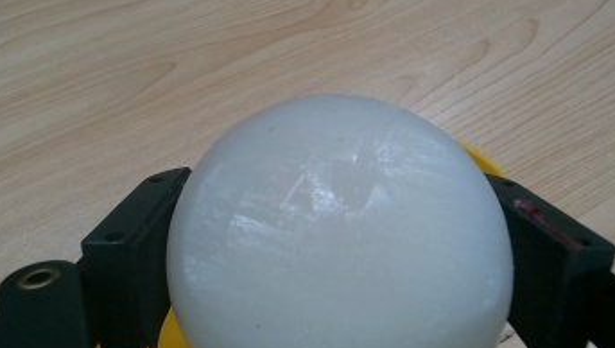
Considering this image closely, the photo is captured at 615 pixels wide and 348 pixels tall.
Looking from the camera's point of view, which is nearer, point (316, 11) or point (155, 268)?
point (155, 268)

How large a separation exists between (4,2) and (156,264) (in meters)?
0.214

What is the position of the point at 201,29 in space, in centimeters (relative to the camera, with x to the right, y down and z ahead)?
(-5.6, -7.6, 20.0)

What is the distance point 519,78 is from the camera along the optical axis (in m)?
0.201

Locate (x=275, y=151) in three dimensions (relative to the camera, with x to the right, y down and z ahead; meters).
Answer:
(-0.006, -0.004, 0.074)

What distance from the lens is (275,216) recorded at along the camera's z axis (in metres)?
0.070

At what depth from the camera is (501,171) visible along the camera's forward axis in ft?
0.584

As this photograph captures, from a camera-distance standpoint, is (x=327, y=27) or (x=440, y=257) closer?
(x=440, y=257)

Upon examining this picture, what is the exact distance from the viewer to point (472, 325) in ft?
0.224

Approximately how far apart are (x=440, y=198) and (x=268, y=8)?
17.2 centimetres

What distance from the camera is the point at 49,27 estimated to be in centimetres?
19.3

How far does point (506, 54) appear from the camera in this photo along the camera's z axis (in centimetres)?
20.7

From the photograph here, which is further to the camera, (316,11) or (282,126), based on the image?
(316,11)

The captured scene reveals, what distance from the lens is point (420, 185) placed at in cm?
7.3

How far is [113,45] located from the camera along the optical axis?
0.192m

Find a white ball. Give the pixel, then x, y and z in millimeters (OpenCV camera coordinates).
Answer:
(337,244), at (5, 12, 68)

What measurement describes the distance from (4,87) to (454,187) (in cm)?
20.7

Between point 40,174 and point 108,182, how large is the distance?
30mm
